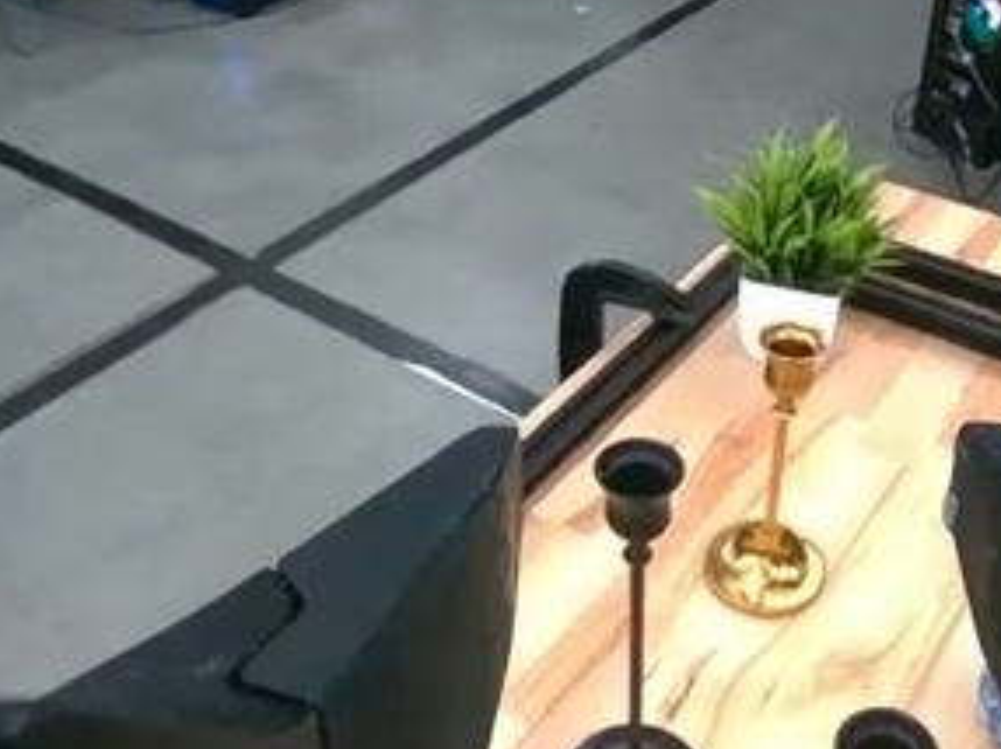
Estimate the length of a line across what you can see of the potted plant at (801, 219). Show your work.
True span ~ 14.2 cm
Endpoints: (778, 134), (832, 334)
Span in pixels = sqrt((832 - 778)**2 + (334 - 134)**2) = 207 px
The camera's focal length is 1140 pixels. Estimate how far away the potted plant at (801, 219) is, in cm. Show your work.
Depth = focal length * true span / span in pixels = 1140 * 14.2 / 207 = 78.2 cm
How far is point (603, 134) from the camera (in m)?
3.142
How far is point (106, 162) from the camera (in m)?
2.912
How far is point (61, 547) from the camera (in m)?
1.819
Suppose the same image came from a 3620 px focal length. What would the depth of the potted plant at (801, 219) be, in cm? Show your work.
Depth = focal length * true span / span in pixels = 3620 * 14.2 / 207 = 248.3 cm
